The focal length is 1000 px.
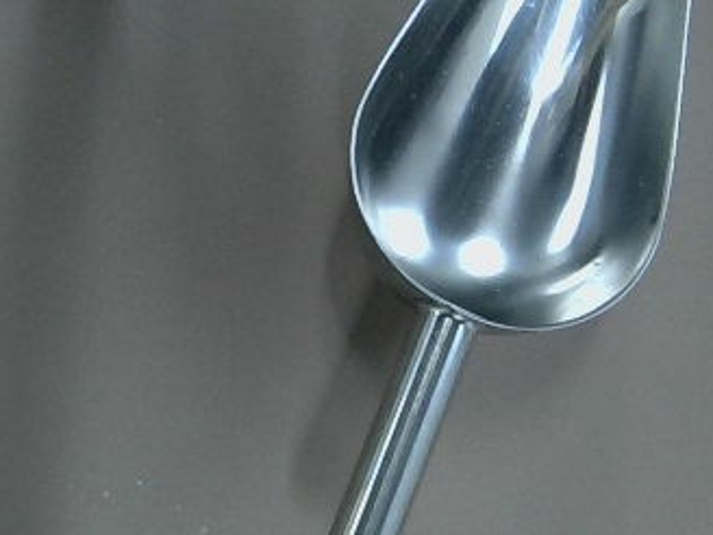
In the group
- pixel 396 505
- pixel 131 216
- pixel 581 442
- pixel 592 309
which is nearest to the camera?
pixel 396 505

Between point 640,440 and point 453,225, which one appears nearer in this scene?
point 453,225

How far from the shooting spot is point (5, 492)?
12.08 inches

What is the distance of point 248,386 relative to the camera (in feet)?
1.059

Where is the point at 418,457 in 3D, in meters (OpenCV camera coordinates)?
(0.017, 0.053, 0.281)

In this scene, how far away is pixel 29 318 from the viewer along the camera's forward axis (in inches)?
12.25

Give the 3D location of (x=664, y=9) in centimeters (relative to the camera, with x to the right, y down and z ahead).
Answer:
(9.6, -8.1, 33.3)

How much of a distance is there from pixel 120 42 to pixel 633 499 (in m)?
0.226

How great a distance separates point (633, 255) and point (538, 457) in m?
0.076

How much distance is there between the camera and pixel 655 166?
0.317 m

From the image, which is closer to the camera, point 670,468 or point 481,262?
point 481,262

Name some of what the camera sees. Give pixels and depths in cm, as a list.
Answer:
- metal scoop (511, 166): 31.7 cm

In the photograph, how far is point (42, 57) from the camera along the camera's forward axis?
0.316 meters

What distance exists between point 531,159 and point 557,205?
0.054 feet

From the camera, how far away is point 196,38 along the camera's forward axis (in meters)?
0.326

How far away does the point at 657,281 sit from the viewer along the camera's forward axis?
0.349 m

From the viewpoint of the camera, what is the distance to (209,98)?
0.326 metres
